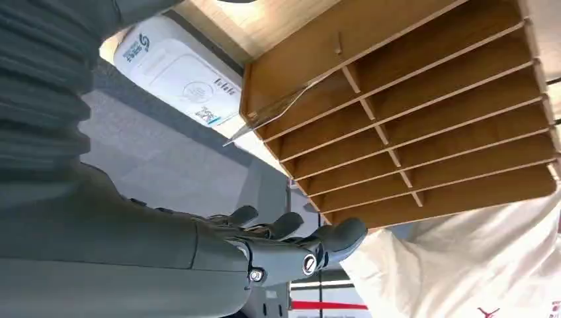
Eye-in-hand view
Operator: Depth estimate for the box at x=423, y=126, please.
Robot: 8.1 inches
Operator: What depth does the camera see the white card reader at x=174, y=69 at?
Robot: 10.1 inches
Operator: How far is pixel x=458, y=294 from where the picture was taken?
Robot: 23.9 inches
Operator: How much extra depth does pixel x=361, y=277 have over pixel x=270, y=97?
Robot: 16.9 inches
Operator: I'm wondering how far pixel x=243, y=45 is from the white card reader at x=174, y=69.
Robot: 2.6 inches
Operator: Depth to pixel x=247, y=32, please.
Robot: 9.5 inches
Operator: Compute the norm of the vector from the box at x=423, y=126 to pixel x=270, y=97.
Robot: 4.5 inches
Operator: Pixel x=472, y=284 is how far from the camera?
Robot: 23.9 inches
